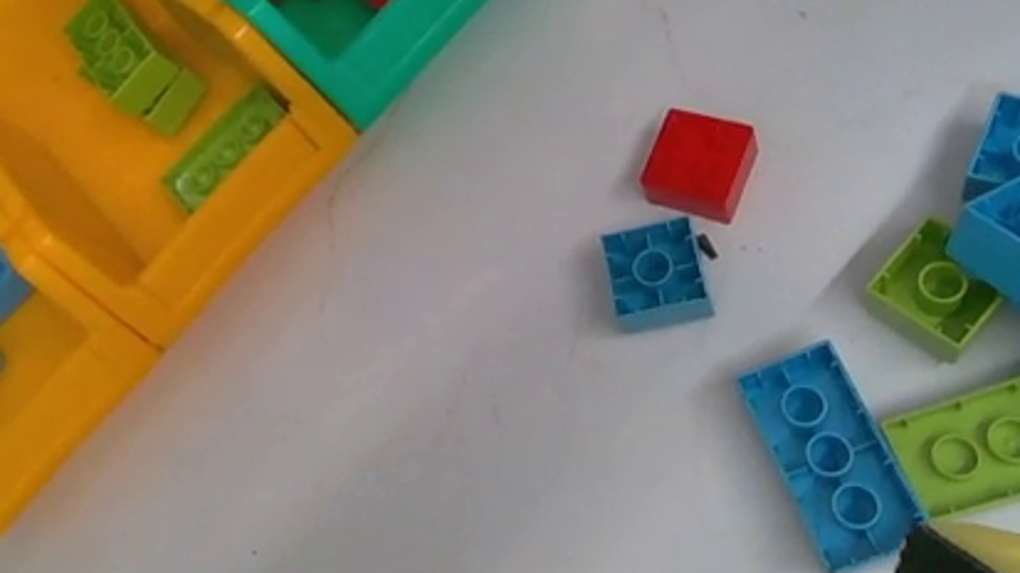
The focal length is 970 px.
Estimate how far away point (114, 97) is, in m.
0.437
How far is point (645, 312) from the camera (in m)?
0.333
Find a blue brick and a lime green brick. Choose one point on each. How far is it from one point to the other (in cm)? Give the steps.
Blue brick: at (860, 510), depth ~ 28.4 cm
Lime green brick: at (919, 290), depth ~ 29.7 cm
Difference across the image ~ 6.8 cm
Depth difference = 29.7 - 28.4 = 1.3 cm
Straight-line distance = sqrt(difference across the image**2 + depth difference**2) = sqrt(6.8**2 + 1.3**2) = 6.9 cm
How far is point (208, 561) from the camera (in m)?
0.380
